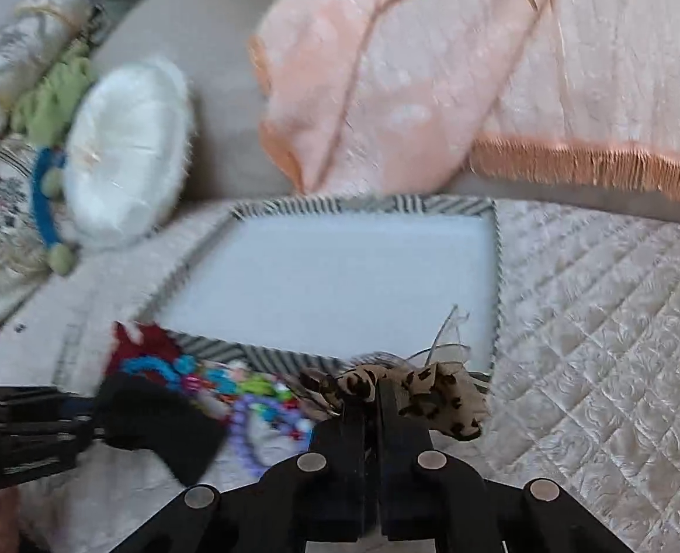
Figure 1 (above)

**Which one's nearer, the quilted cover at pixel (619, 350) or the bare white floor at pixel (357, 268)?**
The quilted cover

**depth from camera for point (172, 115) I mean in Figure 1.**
52.8 centimetres

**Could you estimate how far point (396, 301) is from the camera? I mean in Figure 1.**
31.6 centimetres

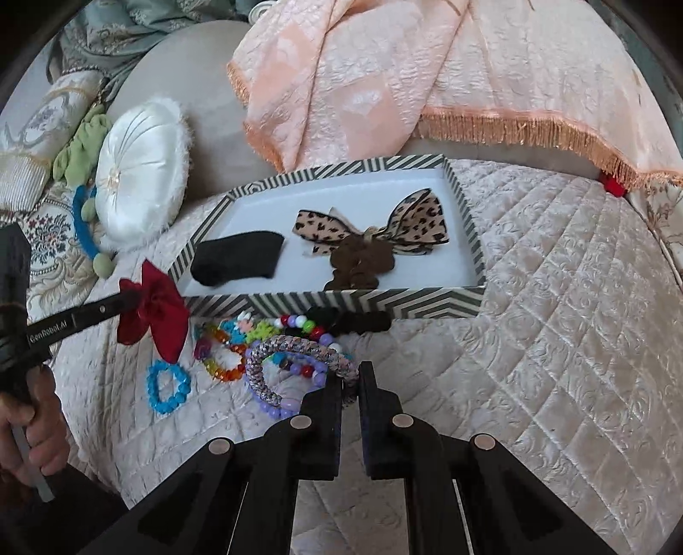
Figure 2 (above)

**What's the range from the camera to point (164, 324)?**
16.2 centimetres

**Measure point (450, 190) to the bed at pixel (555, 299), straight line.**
17.0 centimetres

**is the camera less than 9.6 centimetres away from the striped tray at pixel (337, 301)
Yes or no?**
No

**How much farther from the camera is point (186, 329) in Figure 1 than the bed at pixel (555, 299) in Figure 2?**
18.1 centimetres

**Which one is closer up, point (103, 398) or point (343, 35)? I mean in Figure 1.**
Point (103, 398)

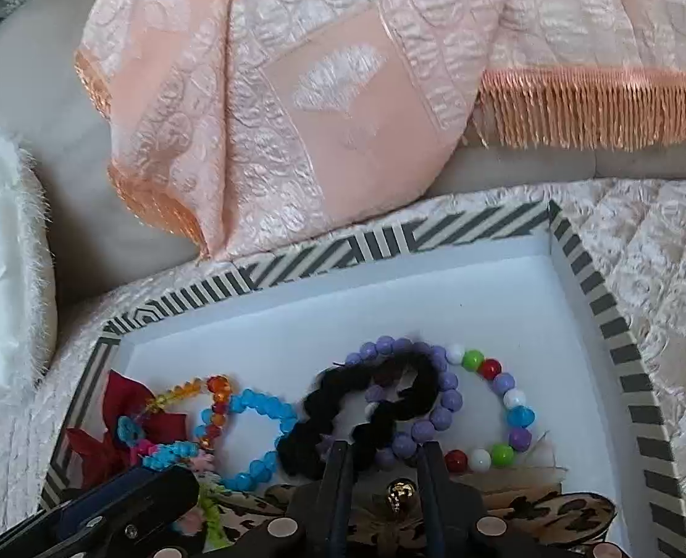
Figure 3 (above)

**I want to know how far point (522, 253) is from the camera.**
19.5 centimetres

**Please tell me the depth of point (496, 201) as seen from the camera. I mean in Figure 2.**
25.9 centimetres

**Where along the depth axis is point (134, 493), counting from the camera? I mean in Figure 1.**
20.3 centimetres

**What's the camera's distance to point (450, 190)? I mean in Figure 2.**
26.7 centimetres

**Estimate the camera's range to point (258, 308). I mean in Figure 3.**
24.8 centimetres

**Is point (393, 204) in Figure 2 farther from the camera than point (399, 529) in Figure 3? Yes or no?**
Yes

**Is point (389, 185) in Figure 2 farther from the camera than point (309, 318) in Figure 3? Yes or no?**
Yes

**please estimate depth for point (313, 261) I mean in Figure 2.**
25.9 centimetres

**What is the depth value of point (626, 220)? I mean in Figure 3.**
19.4 centimetres

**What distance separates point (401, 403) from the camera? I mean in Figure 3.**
14.6 centimetres

